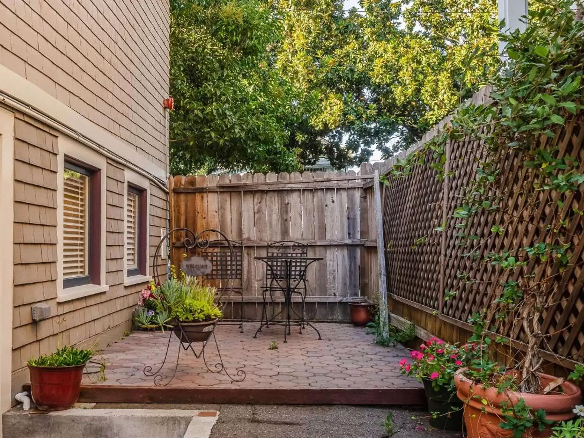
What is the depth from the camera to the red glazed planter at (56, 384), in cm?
359.6
